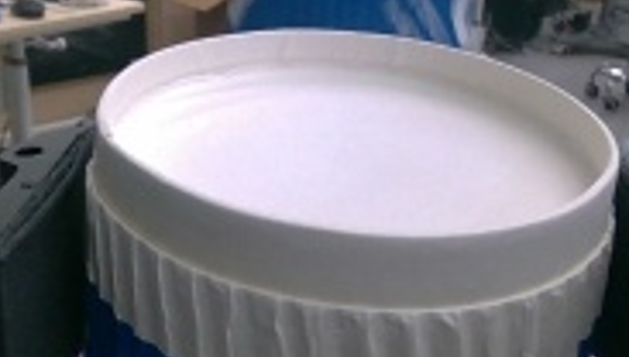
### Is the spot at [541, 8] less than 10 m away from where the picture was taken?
Yes

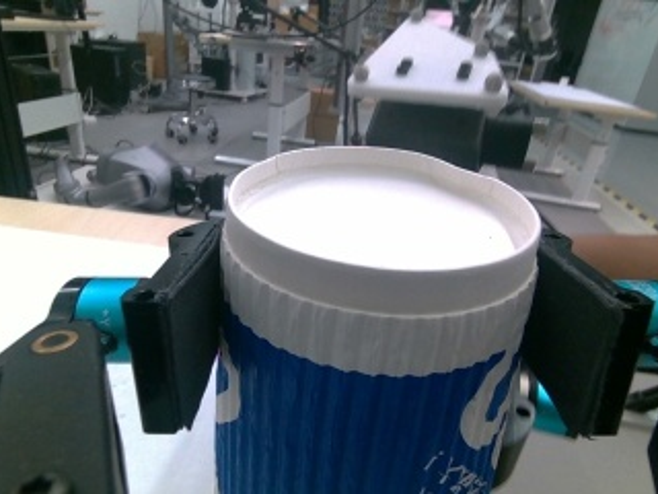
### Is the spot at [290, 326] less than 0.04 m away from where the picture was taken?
No

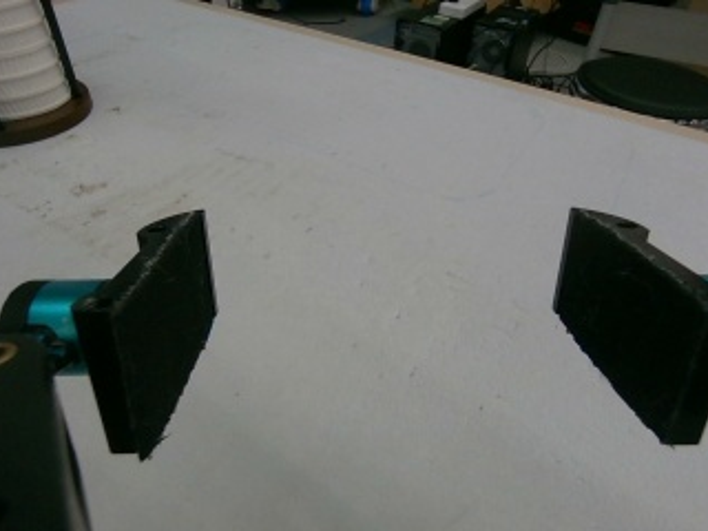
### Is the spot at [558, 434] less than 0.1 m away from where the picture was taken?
No

